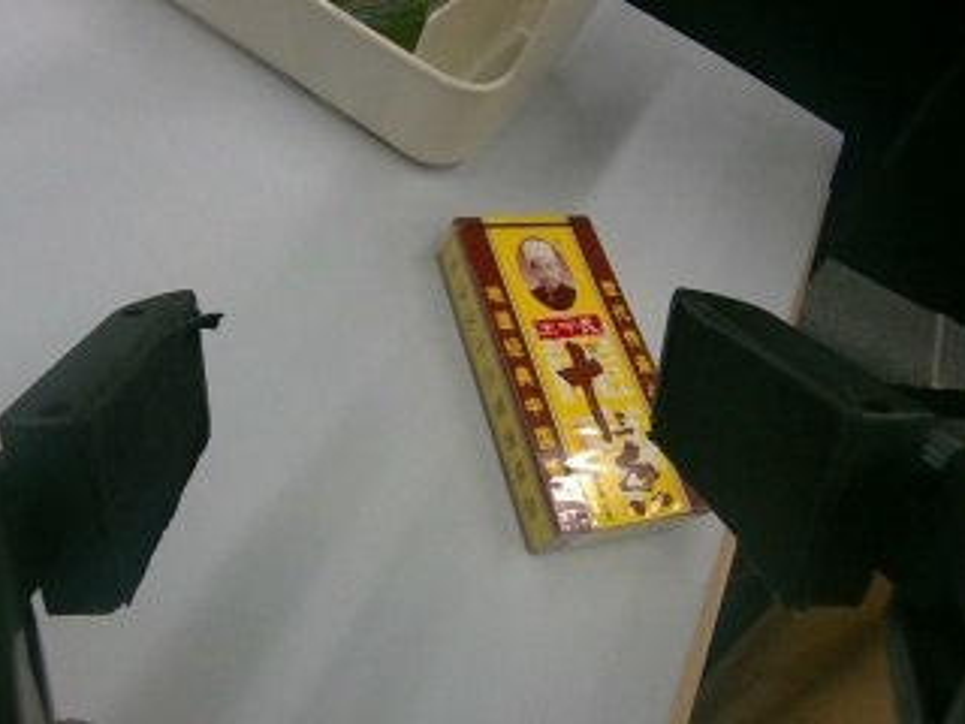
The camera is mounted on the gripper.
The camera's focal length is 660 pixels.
Side to side, the width of the box at <562, 363> is about 6.1 centimeters.
